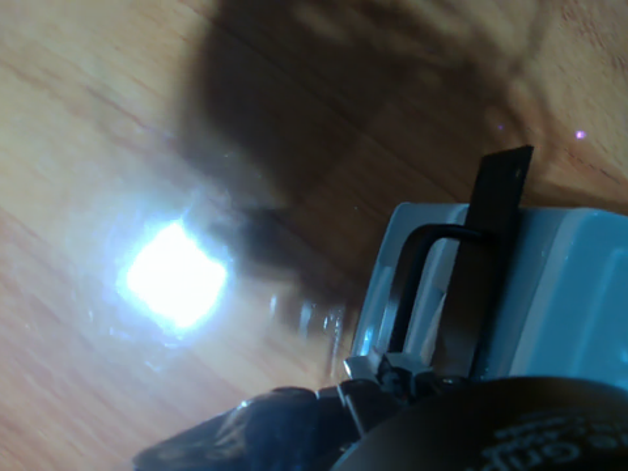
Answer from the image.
What's the distance from my viewpoint to the surface at (x=198, y=144)?
Answer: From where the picture was taken, the surface at (x=198, y=144) is about 37.0 cm away.
How far does the camera sit from the surface at (x=429, y=58)?
Answer: The range from the camera to the surface at (x=429, y=58) is 39.0 cm.
What's the 3D distance the surface at (x=429, y=100) to the surface at (x=270, y=315)?
Answer: The distance from the surface at (x=429, y=100) to the surface at (x=270, y=315) is 17.5 cm.
